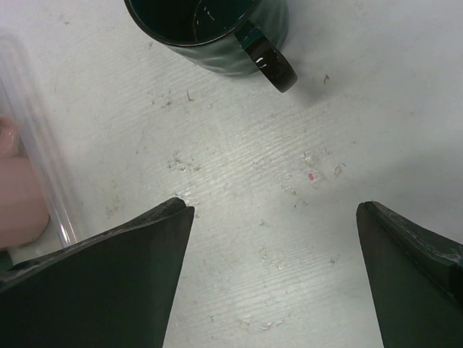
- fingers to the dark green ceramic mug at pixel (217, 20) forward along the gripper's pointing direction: 0.174 m
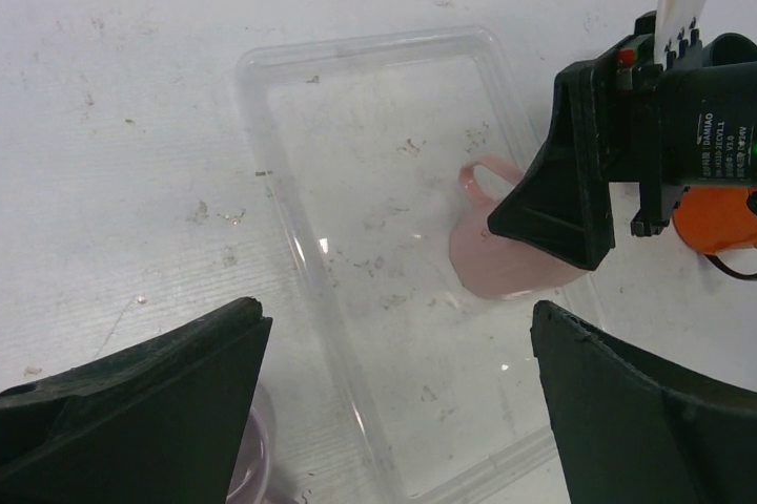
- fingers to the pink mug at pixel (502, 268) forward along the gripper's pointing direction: 0.152 m
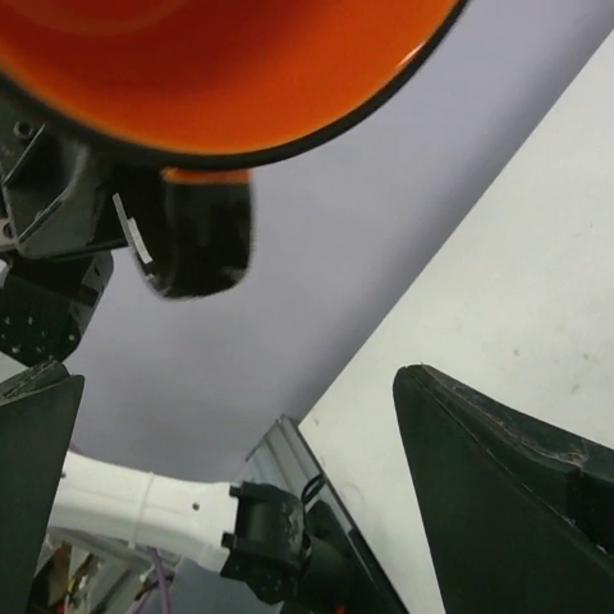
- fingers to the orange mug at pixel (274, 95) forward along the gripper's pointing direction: 0.013 m
